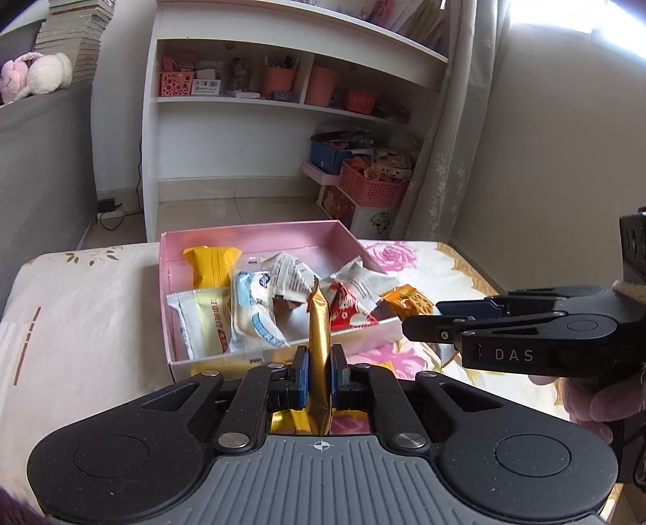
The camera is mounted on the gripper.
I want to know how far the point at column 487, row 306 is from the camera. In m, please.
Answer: 0.199 m.
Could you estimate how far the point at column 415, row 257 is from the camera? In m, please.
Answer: 0.503 m.
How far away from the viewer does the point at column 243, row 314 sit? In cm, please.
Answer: 24.5 cm.
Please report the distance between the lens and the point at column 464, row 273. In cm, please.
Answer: 50.4 cm.
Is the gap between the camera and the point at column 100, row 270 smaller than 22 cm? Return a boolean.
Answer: False
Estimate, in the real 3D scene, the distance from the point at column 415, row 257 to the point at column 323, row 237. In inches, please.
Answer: 6.8 in.
